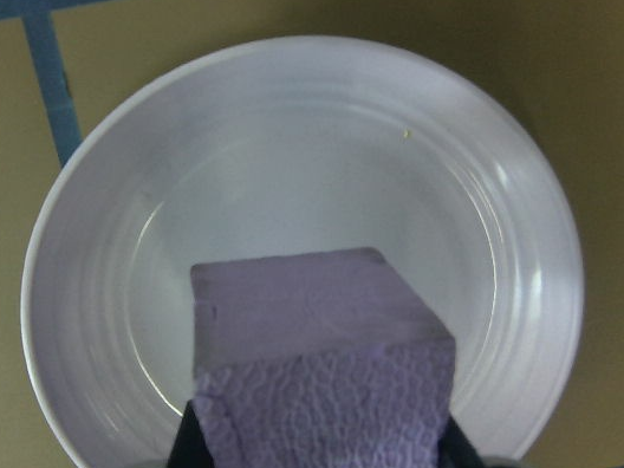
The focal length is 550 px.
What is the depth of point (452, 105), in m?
0.185
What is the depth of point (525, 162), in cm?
18.7
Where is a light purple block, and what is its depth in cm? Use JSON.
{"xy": [325, 364], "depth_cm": 11.6}
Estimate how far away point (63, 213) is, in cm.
18.2
